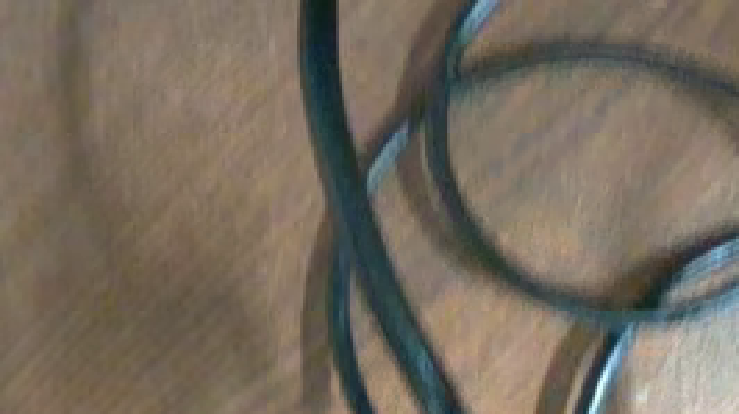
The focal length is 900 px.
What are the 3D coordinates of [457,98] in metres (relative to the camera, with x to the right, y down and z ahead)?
(0.022, -0.027, 0.227)

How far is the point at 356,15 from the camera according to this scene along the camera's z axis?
232 millimetres

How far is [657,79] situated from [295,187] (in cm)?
9.4

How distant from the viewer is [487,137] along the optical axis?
226 mm

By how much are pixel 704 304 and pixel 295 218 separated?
0.103 m

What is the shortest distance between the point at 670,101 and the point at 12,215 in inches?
6.67

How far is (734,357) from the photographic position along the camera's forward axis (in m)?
0.214

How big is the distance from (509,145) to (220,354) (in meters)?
0.089

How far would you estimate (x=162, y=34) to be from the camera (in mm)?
238

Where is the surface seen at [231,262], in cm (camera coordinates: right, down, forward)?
(-3.4, 1.4, 23.1)

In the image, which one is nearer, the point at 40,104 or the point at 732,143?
the point at 732,143

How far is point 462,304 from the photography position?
0.223m

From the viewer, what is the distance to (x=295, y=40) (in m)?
0.234

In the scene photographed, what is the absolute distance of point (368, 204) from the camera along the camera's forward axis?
223 mm

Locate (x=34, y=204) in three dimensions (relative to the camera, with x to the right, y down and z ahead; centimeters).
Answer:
(-8.5, 0.0, 23.9)

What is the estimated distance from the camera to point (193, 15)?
9.35 inches

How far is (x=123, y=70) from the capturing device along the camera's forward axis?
0.239 meters

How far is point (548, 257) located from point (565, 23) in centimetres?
5.8

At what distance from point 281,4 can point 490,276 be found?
8.7cm

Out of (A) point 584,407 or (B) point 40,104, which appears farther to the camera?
(B) point 40,104
